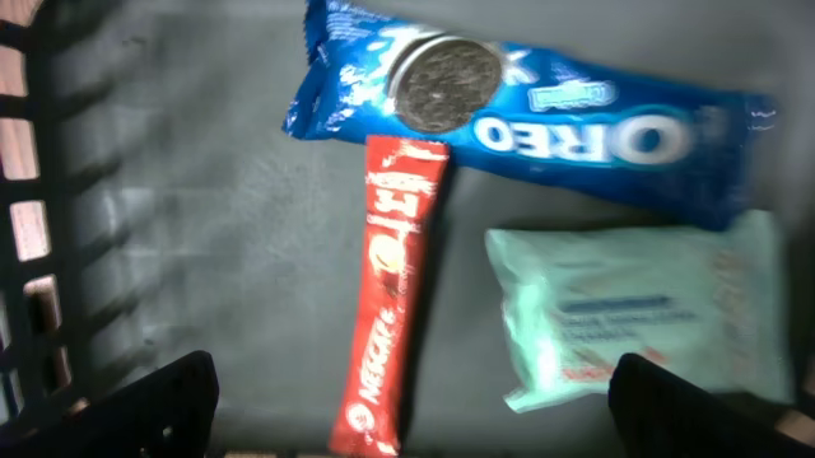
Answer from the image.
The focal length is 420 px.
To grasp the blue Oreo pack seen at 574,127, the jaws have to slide right.
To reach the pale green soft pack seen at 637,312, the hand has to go right.
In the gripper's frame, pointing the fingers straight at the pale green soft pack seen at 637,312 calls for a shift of 9.9 centimeters right and 3.8 centimeters down.
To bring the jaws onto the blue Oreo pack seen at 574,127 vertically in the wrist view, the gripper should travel 3.5 centimeters up.
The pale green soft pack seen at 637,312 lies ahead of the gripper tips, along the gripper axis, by 7.4 centimeters.
